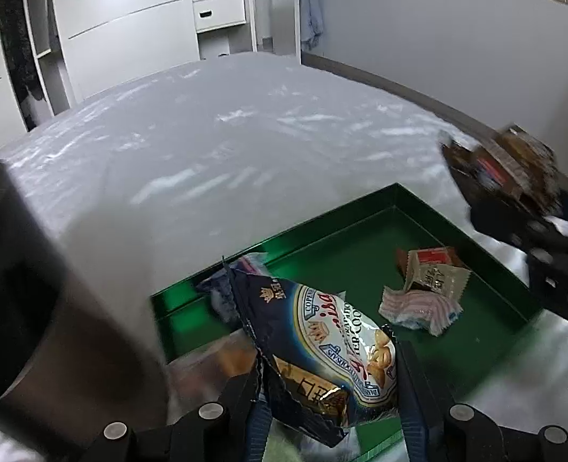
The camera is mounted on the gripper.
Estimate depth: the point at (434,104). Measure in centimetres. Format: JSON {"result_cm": 187.5}
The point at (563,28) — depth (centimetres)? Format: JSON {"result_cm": 86.6}
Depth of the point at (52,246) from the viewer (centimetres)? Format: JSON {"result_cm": 17.1}
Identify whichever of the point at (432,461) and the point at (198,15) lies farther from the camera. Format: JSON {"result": "point at (198,15)"}
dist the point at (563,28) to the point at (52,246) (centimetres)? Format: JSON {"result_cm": 182.3}
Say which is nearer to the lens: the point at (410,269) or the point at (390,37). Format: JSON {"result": "point at (410,269)"}
